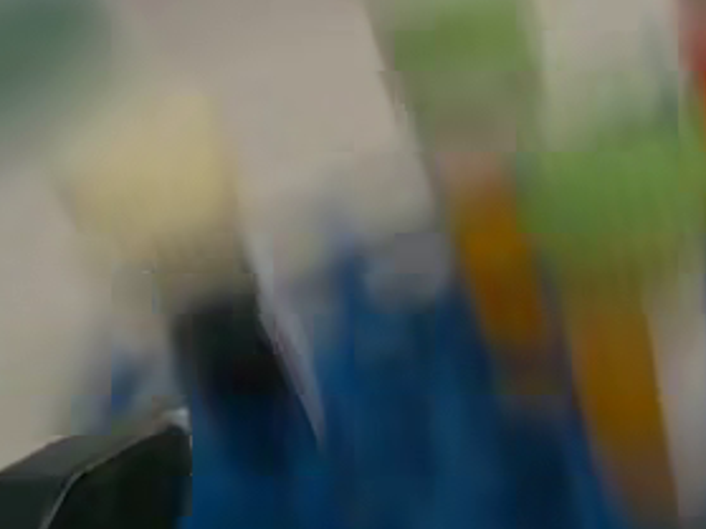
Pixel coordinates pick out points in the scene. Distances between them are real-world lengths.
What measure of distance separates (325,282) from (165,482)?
0.18 m

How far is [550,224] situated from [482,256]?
8.4cm

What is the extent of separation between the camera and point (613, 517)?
20.7 centimetres

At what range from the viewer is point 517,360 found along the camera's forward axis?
235 millimetres

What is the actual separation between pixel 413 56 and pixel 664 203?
0.07 meters

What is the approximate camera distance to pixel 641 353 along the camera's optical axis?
0.606 ft

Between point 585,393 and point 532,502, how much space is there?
2.6 cm

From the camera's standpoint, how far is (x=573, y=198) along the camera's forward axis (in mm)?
159

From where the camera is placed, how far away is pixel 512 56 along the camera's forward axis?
21.5cm

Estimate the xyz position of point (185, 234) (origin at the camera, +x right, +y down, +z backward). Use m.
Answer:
(-0.034, -0.006, -0.211)

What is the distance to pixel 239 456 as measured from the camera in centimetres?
23.7

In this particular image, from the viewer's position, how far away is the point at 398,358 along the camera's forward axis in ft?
0.81

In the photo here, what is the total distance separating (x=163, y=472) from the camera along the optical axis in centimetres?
9.4

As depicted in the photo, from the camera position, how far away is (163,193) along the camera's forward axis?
205 mm

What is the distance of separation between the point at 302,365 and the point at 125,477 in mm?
169

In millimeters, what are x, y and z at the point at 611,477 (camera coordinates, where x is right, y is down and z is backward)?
(54, 45, -204)

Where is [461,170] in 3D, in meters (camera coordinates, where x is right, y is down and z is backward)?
(0.025, -0.021, -0.232)

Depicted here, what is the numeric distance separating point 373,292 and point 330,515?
6.8cm
